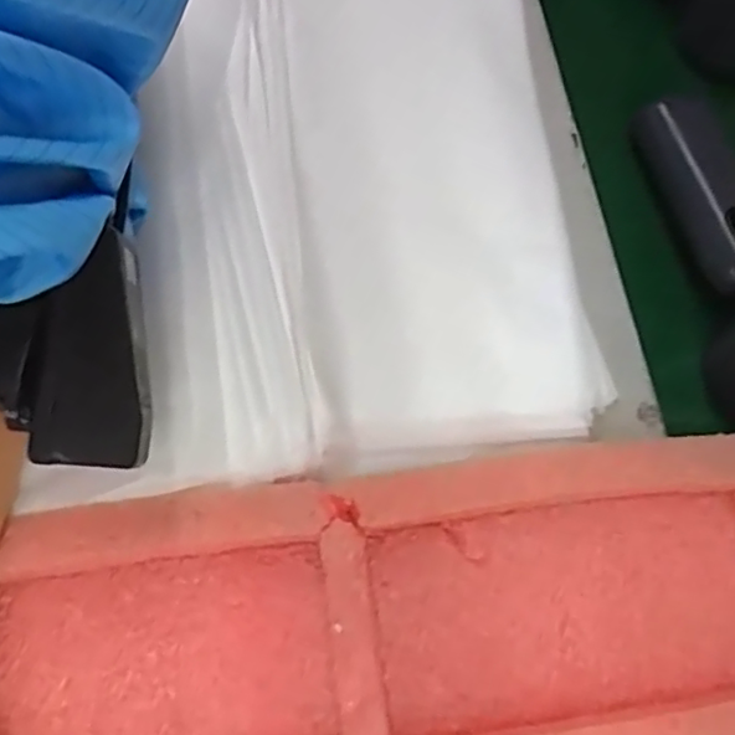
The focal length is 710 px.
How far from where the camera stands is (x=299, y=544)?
0.840 feet

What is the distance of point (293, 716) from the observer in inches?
9.53

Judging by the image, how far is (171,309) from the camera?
265mm

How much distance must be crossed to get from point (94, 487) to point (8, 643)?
0.191 ft

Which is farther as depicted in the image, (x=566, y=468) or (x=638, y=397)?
(x=638, y=397)

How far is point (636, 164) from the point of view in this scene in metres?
0.353

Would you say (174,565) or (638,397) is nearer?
(174,565)

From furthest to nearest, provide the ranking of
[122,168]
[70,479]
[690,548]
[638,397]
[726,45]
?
[726,45], [638,397], [690,548], [70,479], [122,168]

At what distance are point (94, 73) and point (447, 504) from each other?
17.7 cm

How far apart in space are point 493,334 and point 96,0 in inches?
7.08

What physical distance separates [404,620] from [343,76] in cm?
21.9

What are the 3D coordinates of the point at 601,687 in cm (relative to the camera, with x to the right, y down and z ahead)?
(8.1, 11.0, 25.4)

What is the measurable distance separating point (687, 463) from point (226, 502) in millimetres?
164

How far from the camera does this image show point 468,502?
9.90 inches

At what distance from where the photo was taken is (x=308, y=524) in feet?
0.797

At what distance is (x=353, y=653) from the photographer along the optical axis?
239mm

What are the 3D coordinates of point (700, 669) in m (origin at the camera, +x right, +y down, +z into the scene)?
(0.117, 0.106, 0.259)

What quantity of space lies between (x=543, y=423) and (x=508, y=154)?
12.3cm

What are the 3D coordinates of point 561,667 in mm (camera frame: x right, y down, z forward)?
(67, 103, 254)

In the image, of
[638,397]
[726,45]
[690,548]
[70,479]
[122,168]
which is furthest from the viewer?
[726,45]

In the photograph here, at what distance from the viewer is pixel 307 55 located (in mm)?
302

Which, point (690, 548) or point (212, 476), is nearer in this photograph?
point (212, 476)

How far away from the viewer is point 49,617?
24.5 centimetres
